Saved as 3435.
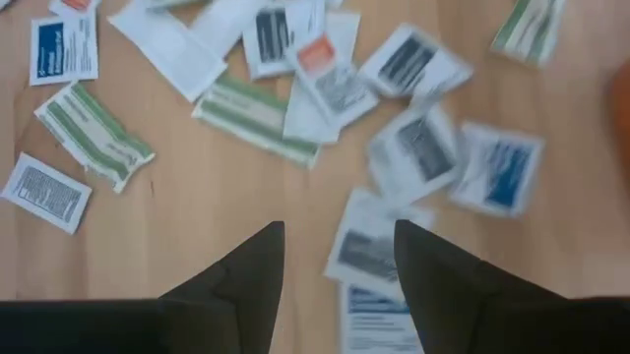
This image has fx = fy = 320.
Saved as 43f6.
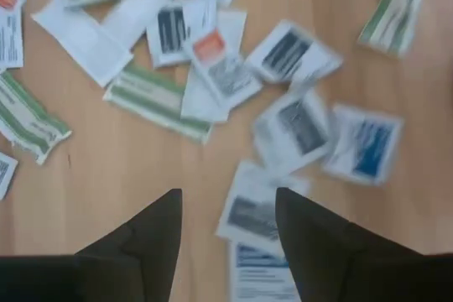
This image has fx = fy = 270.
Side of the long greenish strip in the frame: left.
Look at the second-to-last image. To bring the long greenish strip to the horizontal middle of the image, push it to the right.
